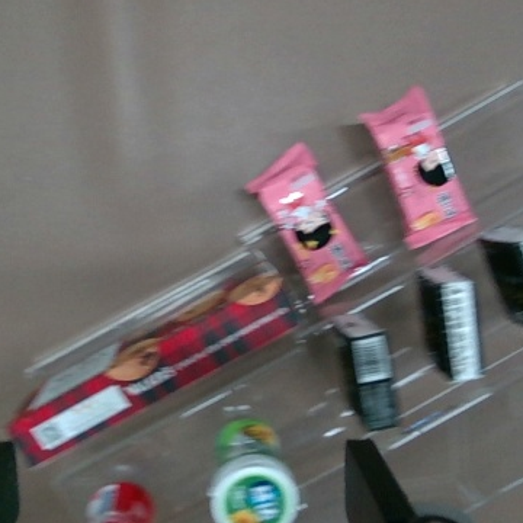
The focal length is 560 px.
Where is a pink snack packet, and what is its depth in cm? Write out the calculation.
Location: (320, 241)
Edges: (274, 163), (345, 280)
Size in the image = sqrt((345 - 274)**2 + (280 - 163)**2) = 137 px
Physical size ~ 11.6 cm
Depth = focal length * physical size / size in the image = 560 * 11.6 / 137 = 47.4 cm
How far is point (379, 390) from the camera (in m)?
0.396
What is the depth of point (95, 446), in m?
0.540
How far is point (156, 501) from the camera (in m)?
0.534
